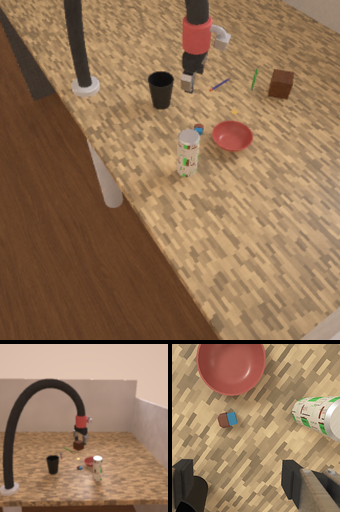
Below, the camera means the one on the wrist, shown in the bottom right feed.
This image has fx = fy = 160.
Prompt: Straight-line distance, gripper fingertips to the bowl? Tell me briefly.
Response: Straight-line range from the fingertips to the bowl: 8.8 inches.

Prompt: how far is the hand from the cup at the finger tips
Tell me briefly.
Response: The cup lies roughly 7.0 inches from the fingertips.

Prompt: depth of the plug
Tell me briefly.
Response: The plug lies at roughly 11.5 inches from the camera.

Prompt: Can you confirm the jaws are lined up with the plug to within 2 inches? Return a boolean.
Response: true

Prompt: does the can fall within 10 inches of gripper tips
Return a boolean.
Response: true

